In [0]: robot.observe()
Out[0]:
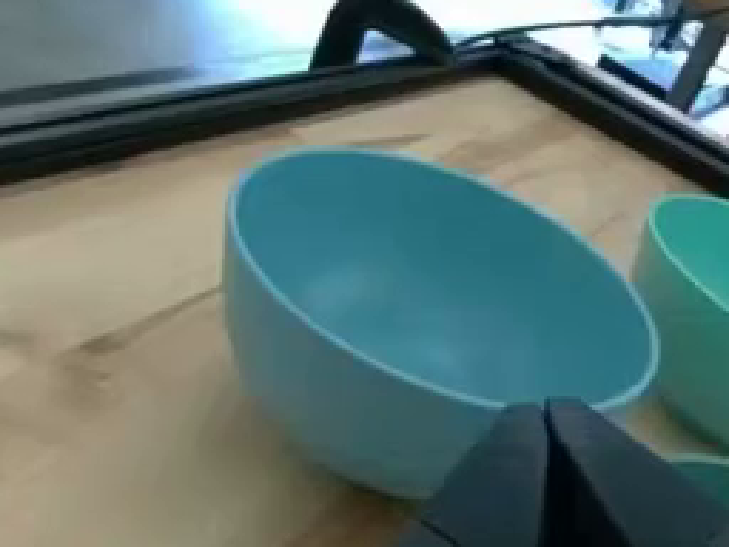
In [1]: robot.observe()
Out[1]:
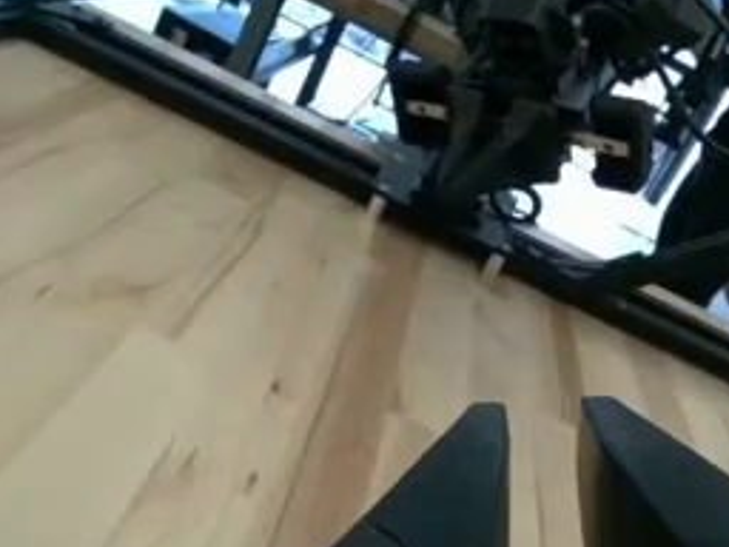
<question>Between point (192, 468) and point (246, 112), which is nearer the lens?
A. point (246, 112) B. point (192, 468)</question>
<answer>B</answer>
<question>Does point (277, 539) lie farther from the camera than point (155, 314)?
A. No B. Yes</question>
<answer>A</answer>
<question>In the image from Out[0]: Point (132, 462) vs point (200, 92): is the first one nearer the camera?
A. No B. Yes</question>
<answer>B</answer>
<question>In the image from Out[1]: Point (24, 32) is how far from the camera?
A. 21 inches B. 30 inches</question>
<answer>B</answer>
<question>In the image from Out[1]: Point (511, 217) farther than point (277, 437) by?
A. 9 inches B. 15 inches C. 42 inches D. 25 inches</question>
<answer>B</answer>
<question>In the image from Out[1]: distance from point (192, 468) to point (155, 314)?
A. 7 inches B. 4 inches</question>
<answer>B</answer>
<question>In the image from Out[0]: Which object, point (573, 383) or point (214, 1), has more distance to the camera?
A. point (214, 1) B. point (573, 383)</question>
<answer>A</answer>
